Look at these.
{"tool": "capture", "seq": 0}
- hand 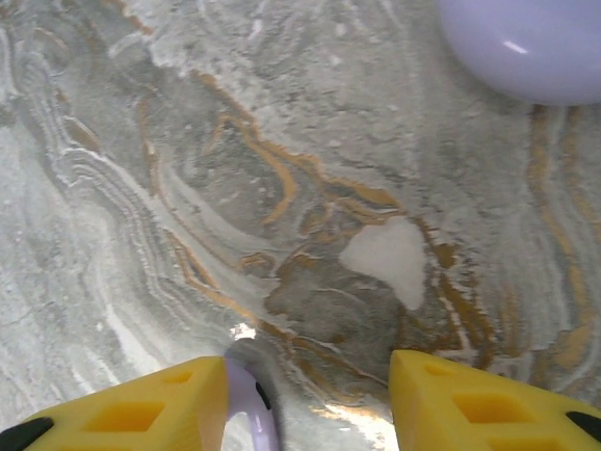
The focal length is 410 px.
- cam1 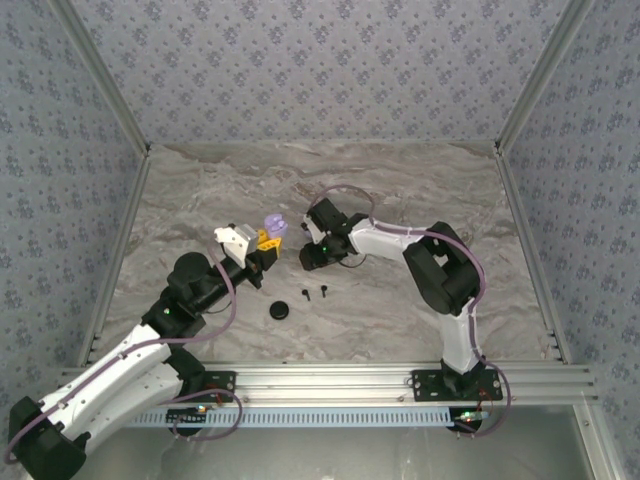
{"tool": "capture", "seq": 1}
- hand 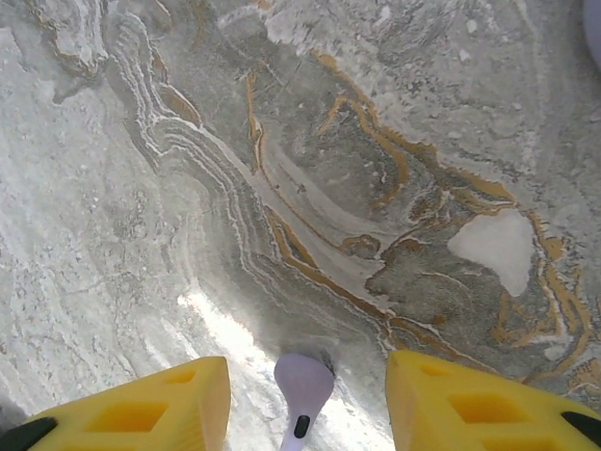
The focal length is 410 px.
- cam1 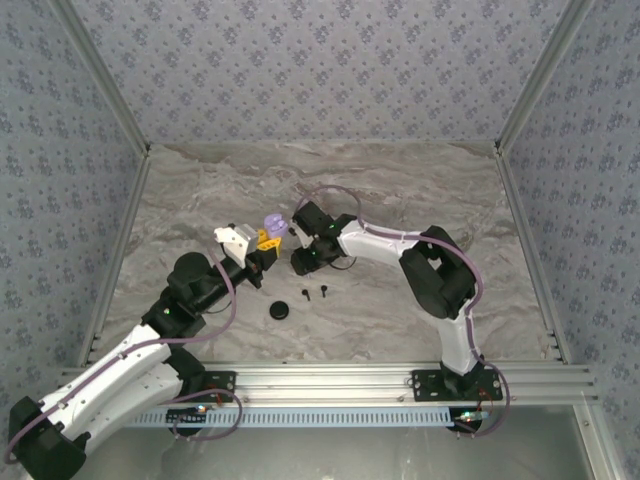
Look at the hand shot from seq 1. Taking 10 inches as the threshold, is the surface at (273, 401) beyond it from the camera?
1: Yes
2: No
2: No

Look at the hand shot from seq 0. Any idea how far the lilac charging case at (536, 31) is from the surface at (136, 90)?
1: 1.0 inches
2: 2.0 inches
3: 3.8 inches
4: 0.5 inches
3: 3.8 inches

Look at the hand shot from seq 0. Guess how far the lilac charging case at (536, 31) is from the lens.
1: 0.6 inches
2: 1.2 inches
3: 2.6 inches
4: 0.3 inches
3: 2.6 inches

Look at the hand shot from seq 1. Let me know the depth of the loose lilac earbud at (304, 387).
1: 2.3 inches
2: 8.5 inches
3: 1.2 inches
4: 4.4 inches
4: 4.4 inches

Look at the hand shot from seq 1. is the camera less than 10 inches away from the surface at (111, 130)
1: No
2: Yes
2: Yes

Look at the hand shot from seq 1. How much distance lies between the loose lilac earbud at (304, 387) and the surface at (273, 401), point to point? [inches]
0.5 inches

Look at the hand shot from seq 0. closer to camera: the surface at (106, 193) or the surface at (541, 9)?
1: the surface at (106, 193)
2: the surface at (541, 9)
2: the surface at (541, 9)

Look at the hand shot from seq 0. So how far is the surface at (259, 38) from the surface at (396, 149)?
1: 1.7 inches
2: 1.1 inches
1: 1.7 inches

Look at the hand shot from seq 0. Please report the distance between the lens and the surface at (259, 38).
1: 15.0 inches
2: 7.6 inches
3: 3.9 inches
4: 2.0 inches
3: 3.9 inches

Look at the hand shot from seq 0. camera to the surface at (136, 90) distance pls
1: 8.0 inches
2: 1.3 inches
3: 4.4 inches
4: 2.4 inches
3: 4.4 inches

